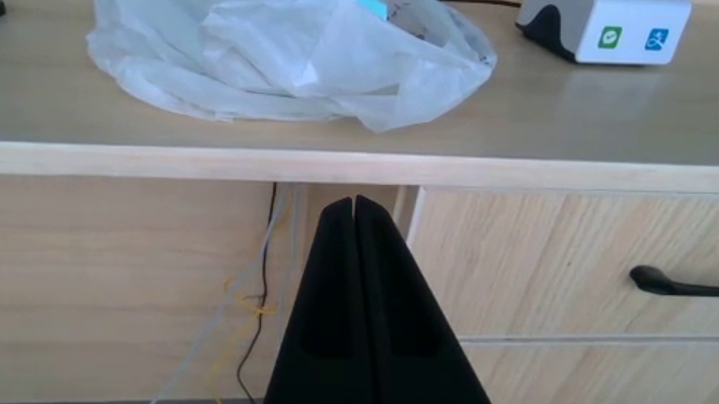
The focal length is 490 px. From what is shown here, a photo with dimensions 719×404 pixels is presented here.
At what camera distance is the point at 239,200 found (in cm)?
80.6

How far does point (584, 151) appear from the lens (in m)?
0.300

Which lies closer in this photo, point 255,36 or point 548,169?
point 255,36

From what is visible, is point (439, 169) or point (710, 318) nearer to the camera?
point (439, 169)

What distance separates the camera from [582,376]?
16.13 inches

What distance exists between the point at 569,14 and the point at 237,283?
0.706m

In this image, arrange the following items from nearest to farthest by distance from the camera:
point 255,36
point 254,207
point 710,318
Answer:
point 255,36 → point 710,318 → point 254,207

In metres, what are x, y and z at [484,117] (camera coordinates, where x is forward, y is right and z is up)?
(0.315, 0.075, 0.052)

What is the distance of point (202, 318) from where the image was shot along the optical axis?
94.7cm

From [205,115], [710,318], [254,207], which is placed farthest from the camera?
[254,207]

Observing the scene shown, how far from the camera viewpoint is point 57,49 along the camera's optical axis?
0.347 m

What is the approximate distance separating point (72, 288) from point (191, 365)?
314mm

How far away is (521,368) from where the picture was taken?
0.398 meters

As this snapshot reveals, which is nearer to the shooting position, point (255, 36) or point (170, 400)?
point (255, 36)

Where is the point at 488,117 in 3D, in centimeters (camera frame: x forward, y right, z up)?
(31.6, 7.8, 5.2)

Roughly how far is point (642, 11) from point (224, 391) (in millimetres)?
1053

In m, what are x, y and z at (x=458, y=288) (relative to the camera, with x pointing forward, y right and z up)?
(0.352, 0.068, -0.063)

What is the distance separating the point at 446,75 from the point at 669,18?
303mm

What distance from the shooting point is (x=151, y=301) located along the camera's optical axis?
0.902 m

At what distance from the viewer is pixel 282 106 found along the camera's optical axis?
27.1 centimetres

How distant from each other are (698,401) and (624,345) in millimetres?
120

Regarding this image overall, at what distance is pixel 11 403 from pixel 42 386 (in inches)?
3.12

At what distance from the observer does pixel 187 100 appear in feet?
0.887
